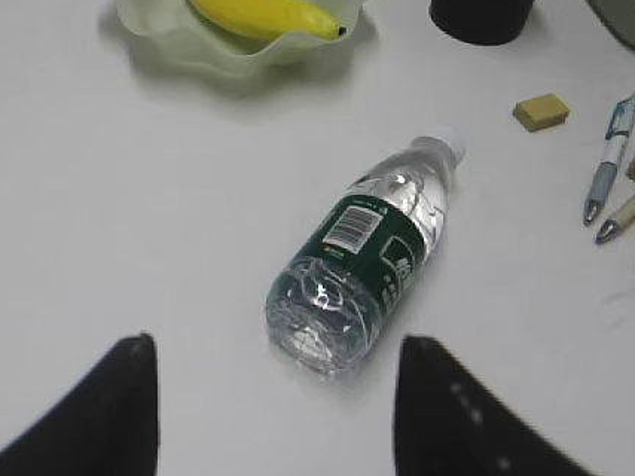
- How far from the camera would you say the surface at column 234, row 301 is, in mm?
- around 406 millimetres
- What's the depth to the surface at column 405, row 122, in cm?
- around 51.6 centimetres
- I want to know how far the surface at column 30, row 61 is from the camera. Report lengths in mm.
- around 505 millimetres
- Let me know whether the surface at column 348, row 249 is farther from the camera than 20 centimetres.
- yes
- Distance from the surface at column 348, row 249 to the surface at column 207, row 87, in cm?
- around 20.2 centimetres
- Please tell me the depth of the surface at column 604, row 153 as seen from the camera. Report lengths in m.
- around 0.515 metres
